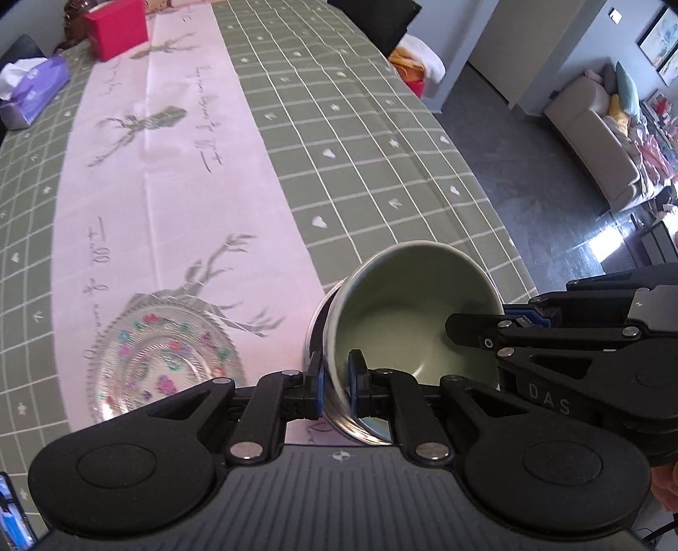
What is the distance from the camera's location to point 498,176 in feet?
5.193

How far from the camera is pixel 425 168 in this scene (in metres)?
0.407

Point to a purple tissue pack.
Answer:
(33, 88)

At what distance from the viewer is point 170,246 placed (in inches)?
11.66

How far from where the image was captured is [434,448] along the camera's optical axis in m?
0.060

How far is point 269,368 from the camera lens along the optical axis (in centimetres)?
27.3

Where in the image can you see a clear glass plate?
(165, 360)

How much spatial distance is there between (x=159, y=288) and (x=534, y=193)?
1.987 meters

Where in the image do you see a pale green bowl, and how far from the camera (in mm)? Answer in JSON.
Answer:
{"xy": [406, 339], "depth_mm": 182}

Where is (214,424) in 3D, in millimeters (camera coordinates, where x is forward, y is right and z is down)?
(74, -34, 38)

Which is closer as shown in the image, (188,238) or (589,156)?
(188,238)

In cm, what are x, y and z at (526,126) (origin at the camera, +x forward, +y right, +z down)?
(194.2, 146.2, -122.6)

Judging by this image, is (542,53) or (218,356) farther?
(542,53)

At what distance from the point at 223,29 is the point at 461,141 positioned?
4.985 feet

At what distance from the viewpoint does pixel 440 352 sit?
180mm

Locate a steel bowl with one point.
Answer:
[313, 334]

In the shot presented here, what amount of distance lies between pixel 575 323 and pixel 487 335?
4.9 centimetres

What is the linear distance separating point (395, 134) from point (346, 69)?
7.39 inches

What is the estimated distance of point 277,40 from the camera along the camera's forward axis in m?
0.493

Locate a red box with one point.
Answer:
(116,30)

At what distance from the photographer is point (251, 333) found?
28.2cm

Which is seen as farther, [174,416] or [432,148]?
[432,148]
